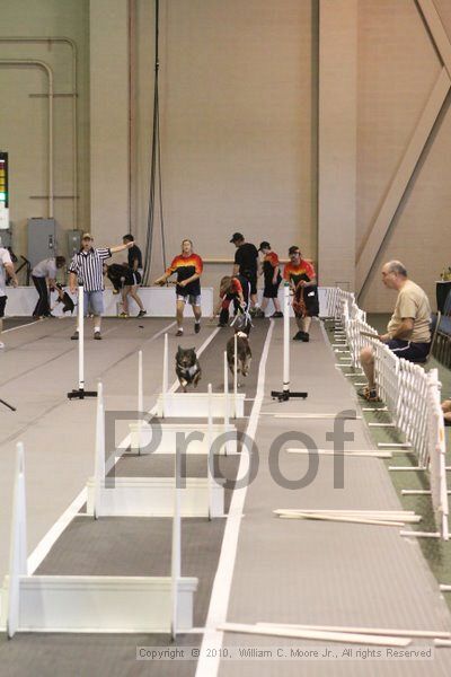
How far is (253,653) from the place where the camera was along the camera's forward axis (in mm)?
4977

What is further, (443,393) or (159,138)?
(159,138)

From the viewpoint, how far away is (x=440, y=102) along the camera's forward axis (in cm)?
2742

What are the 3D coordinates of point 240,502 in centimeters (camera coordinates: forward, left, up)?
(777, -10, -107)

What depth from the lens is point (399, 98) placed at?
27828mm

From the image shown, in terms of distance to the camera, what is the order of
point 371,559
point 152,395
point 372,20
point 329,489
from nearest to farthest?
point 371,559, point 329,489, point 152,395, point 372,20

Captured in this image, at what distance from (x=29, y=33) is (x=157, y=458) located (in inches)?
827

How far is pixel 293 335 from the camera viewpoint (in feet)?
69.4

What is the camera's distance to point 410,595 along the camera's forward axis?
575 centimetres

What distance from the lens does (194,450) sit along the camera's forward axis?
9391mm

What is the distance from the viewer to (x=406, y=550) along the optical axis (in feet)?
21.7

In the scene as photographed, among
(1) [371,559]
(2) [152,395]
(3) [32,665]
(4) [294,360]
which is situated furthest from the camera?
(4) [294,360]

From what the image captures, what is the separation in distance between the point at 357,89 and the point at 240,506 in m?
21.5

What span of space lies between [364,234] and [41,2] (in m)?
9.40

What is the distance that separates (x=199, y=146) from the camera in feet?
92.1

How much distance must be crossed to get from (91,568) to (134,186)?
883 inches

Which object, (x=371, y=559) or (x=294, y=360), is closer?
(x=371, y=559)

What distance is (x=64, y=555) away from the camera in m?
6.45

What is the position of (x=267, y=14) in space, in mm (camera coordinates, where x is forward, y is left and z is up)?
(27625, -981, 7523)

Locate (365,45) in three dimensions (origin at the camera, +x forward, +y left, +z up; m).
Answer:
(27.70, -3.27, 6.81)

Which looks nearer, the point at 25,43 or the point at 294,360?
the point at 294,360

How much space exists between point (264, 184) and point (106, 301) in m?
4.99

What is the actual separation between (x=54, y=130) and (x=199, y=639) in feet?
79.5
